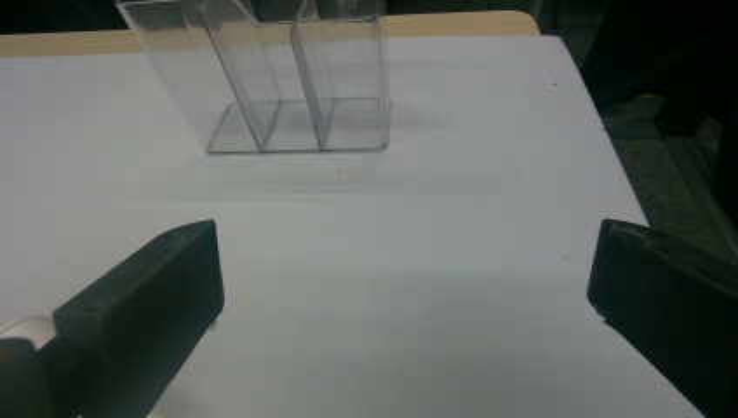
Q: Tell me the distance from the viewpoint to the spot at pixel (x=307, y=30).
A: 198 millimeters
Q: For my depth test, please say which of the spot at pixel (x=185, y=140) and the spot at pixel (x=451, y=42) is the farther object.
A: the spot at pixel (x=451, y=42)
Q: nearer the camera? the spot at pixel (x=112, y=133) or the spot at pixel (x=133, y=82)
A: the spot at pixel (x=112, y=133)
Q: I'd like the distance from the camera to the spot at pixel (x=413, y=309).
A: 177 millimeters
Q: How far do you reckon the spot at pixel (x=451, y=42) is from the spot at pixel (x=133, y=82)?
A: 283 millimeters
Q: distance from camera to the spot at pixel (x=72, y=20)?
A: 1236 millimeters
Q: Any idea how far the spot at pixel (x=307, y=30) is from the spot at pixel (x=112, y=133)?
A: 194 millimeters
